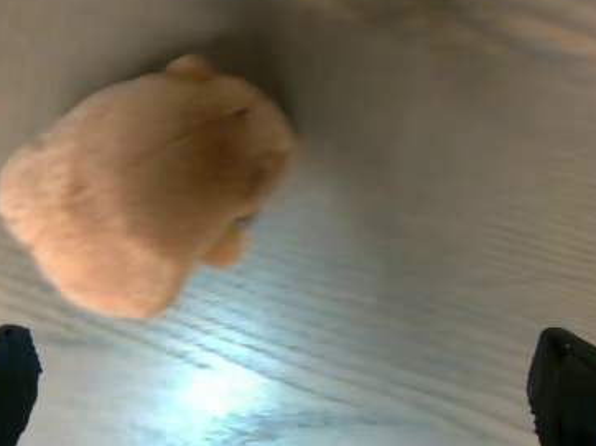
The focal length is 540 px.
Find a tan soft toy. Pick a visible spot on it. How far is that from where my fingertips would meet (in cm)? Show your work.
Where the fingertips would meet: at (270, 356), depth ≈ 9.5 cm
Tan soft toy: at (134, 190), depth ≈ 17.3 cm
Ahead = object depth - fingertip depth = 17.3 - 9.5 = 7.8 cm
Right of the fingertips ≈ -4.5 cm
Down from the fingertips ≈ -2.6 cm
Straight-line distance = √(ahead² + right² + down²) = √(7.8² + (-4.5)² + (-2.6)²) = 9.4 cm
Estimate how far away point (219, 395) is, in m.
0.26
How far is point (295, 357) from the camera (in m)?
0.26
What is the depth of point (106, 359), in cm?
25.8
